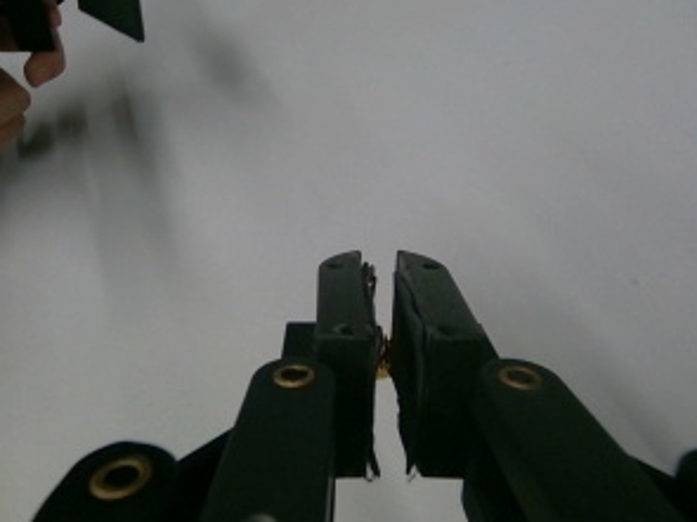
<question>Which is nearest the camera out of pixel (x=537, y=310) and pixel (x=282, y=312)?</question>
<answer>pixel (x=537, y=310)</answer>
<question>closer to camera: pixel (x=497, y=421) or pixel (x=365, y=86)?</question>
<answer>pixel (x=497, y=421)</answer>
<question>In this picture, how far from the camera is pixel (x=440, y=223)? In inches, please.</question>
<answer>about 8.2 inches</answer>
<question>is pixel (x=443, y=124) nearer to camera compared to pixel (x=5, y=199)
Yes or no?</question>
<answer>yes</answer>
